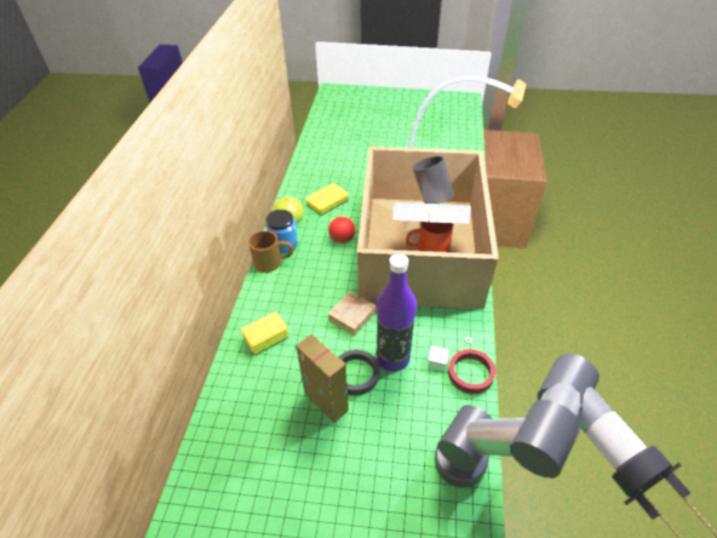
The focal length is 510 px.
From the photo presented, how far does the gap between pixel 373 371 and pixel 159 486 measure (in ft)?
1.952

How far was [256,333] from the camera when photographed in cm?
111.0

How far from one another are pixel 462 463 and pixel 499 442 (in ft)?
0.364

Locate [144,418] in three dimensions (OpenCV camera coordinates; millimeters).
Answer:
(-462, 325, 1118)

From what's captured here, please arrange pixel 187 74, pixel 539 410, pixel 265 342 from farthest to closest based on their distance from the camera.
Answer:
pixel 187 74
pixel 265 342
pixel 539 410

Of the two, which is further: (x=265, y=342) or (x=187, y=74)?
(x=187, y=74)

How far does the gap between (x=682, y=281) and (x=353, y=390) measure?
2094mm

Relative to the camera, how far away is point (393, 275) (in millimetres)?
904

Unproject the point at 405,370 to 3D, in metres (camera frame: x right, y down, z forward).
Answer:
(0.101, 0.217, 1.085)

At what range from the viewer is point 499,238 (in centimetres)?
254.3

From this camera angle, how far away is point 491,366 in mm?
1058

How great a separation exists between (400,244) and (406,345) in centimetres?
39.3

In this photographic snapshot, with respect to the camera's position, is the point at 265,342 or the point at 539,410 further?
the point at 265,342

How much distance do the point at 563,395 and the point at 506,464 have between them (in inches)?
46.37

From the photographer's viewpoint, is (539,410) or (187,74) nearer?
(539,410)

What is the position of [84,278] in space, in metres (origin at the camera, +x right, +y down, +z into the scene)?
(-0.461, 0.016, 0.879)

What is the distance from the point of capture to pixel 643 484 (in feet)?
2.300

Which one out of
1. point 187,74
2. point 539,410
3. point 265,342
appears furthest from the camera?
point 187,74

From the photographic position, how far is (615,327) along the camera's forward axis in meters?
2.219

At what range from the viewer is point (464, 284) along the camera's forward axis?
1139 mm

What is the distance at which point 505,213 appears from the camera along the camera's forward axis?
7.967ft

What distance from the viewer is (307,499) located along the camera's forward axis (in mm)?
904

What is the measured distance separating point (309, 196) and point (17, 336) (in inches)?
33.29
